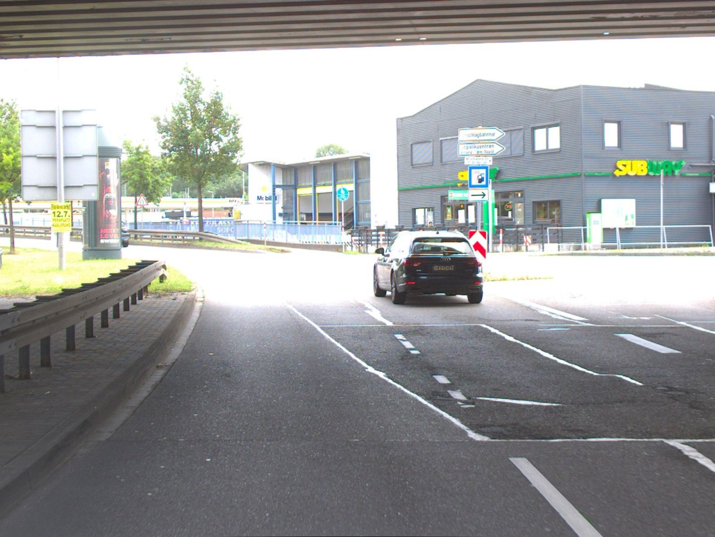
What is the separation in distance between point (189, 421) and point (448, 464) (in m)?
3.10

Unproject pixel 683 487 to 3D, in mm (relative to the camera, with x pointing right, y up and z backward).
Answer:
(2065, -1374, -9713)

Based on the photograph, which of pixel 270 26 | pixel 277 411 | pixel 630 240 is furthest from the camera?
pixel 630 240

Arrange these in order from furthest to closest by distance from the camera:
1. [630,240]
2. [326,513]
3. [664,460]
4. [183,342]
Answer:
[630,240], [183,342], [664,460], [326,513]

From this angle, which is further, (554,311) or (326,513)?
(554,311)

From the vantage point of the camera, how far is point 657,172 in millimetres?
69516

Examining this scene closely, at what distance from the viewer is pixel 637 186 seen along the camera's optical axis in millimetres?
69384

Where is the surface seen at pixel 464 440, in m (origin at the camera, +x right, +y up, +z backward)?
(0.82, -1.30, -11.70)

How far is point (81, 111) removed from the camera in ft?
167

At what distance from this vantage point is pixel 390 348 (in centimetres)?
2037

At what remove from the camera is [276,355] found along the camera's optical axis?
62.8ft

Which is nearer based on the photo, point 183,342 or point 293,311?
point 183,342

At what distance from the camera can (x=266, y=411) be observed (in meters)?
13.6

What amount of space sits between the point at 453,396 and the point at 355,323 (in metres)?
9.85

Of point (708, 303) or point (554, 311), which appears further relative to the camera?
point (708, 303)

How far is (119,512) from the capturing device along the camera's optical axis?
867 centimetres

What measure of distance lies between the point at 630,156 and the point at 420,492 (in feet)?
201

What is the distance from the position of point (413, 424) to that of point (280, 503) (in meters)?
3.77

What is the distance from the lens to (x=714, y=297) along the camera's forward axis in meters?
32.0

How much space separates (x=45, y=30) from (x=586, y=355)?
12.6 meters

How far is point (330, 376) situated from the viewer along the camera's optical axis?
16.7m

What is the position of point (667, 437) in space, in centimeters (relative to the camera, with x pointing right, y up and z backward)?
(241, -131, -1194)

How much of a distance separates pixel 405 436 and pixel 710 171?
202 ft
